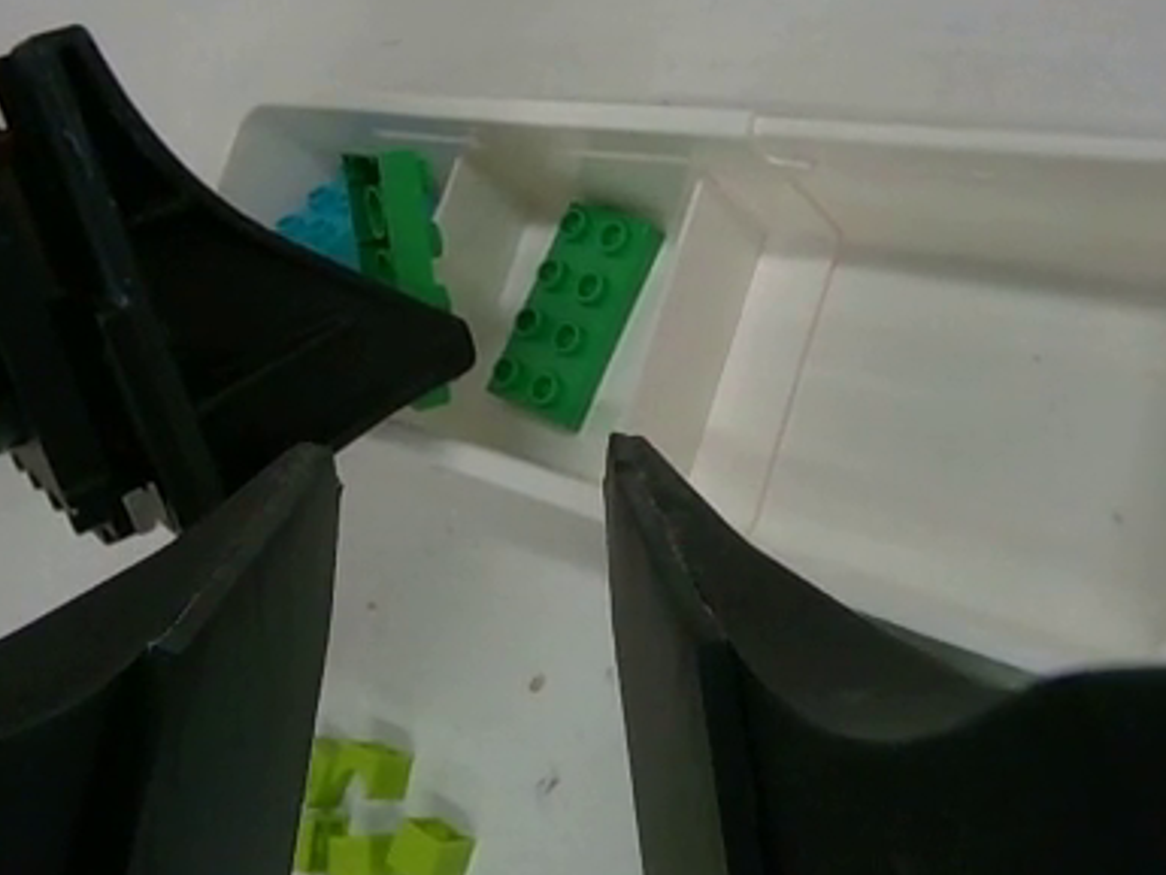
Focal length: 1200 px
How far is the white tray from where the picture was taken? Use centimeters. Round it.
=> About 29 cm
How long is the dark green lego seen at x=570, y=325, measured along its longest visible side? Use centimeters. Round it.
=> About 6 cm
